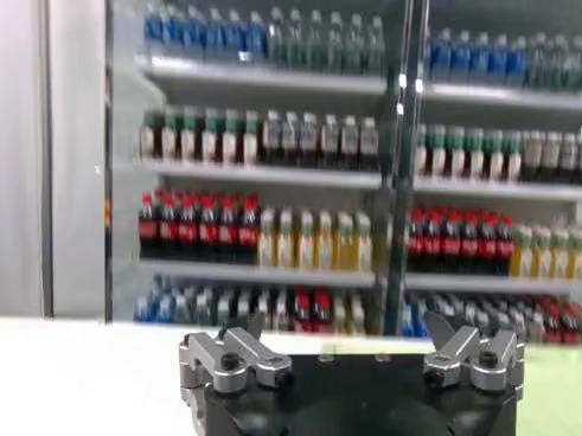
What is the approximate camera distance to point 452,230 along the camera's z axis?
3.915ft

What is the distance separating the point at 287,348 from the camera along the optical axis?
56.1 centimetres

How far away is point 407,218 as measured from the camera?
1.15 meters

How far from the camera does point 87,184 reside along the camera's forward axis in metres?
1.67

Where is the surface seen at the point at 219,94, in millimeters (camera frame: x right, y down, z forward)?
(-242, -428, 1383)

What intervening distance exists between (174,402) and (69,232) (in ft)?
4.99

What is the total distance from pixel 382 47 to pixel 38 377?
1.18m

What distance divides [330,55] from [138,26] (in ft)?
2.17

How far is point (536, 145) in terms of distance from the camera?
1160mm

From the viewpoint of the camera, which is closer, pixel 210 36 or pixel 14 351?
pixel 14 351

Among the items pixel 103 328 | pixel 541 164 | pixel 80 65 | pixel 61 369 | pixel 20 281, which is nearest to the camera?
pixel 61 369

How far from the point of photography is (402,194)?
116.7 cm

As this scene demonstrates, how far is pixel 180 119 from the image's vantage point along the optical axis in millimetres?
1247

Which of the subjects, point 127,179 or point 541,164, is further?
point 127,179

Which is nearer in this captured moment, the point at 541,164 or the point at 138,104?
the point at 541,164

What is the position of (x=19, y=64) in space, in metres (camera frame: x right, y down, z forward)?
(-1.117, -0.634, 1.712)

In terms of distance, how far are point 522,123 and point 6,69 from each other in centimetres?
207.2

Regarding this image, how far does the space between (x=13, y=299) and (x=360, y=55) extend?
1895 mm

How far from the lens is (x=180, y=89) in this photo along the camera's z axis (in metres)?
1.37

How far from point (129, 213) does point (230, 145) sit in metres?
0.51

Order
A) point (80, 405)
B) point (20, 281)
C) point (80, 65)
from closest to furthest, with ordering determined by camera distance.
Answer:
1. point (80, 405)
2. point (80, 65)
3. point (20, 281)

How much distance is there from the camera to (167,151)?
1.25 metres

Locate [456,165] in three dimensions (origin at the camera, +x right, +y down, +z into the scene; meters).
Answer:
(0.516, -0.164, 1.176)
